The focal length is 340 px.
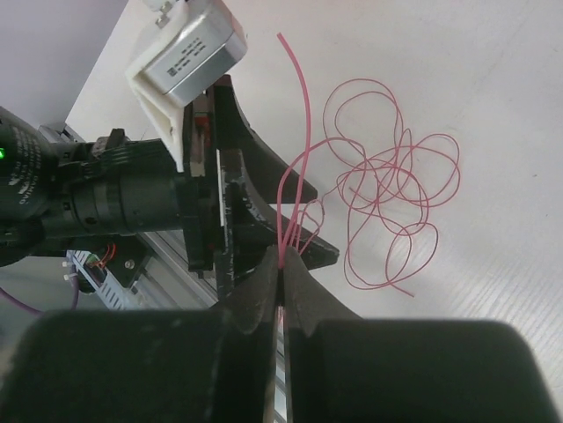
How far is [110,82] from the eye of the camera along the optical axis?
58.0cm

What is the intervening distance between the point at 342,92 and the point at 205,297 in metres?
0.30

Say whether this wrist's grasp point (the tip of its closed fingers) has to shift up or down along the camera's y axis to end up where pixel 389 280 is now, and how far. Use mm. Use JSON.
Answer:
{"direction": "down", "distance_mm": 52}

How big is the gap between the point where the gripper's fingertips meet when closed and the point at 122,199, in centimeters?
9.9

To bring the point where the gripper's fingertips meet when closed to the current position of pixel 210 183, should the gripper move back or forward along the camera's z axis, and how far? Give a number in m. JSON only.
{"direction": "forward", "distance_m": 0.035}

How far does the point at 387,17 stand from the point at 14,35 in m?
0.60

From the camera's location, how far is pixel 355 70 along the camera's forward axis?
398mm

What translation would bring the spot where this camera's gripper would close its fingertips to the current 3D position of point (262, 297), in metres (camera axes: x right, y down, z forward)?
(-0.005, 0.004, -0.062)

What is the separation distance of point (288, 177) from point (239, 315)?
0.20 meters

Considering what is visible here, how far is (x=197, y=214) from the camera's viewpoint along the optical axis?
18.7 centimetres

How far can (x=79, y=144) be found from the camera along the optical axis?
0.645 feet

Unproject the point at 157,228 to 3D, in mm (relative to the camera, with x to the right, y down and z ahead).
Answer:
(-77, 10, 203)

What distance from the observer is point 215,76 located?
0.493 feet

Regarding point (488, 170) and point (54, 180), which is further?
point (488, 170)

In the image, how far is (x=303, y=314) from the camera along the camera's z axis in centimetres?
7.4

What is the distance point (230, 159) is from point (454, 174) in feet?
0.84

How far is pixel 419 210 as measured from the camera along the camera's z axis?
346 mm

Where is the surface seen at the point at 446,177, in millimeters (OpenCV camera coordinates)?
(159, -34, 340)

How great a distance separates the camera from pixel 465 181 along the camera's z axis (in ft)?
1.09

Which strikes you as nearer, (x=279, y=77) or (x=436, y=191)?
(x=436, y=191)

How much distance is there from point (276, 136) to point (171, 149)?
0.901 feet

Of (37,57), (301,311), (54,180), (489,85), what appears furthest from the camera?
(37,57)

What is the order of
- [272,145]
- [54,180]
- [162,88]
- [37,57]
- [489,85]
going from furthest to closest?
[37,57]
[272,145]
[489,85]
[54,180]
[162,88]

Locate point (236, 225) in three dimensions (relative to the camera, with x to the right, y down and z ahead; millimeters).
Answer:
(-28, 7, 190)

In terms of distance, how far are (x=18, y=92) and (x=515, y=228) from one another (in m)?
0.79

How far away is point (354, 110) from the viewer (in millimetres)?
391
